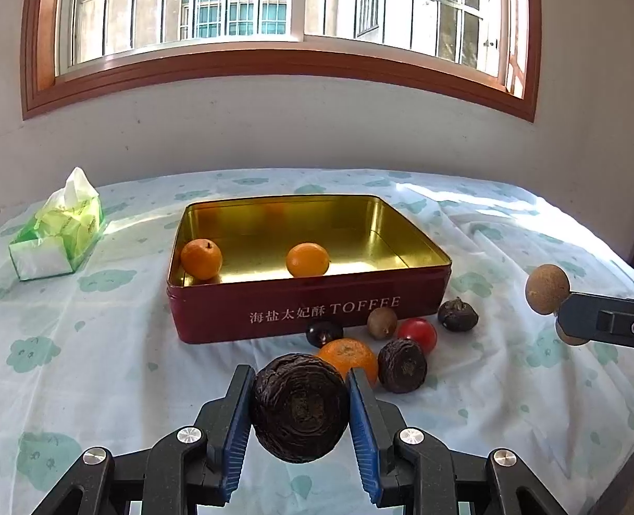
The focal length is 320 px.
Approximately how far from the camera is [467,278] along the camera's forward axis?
1.106 feet

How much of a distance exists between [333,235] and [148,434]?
1.014 ft

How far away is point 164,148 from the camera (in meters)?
0.705

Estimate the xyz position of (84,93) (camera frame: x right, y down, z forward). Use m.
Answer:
(-0.570, -0.437, 0.571)

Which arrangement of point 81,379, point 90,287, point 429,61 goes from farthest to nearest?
point 429,61
point 90,287
point 81,379

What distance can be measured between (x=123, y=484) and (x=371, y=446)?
6.6 cm

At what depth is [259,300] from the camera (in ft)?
0.734

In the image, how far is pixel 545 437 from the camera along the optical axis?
15.8 centimetres

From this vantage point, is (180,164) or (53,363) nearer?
(53,363)

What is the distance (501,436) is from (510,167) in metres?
0.998

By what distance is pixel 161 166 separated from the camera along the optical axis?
723 mm

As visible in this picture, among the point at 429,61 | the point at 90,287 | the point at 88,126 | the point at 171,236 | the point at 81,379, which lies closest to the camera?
the point at 81,379

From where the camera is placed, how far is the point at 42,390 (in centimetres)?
15.8

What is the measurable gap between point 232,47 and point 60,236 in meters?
0.646

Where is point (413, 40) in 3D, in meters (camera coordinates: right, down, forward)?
(0.335, -0.745, 0.873)

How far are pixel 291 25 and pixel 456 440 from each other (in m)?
0.929

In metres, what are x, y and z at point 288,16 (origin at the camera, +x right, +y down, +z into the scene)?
(-0.065, -0.661, 0.691)

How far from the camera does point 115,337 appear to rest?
0.220 m

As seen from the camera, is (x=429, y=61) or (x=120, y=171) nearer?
(x=120, y=171)

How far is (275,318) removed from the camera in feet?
0.770

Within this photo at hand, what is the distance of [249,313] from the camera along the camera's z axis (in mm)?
227

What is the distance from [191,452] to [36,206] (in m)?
0.740
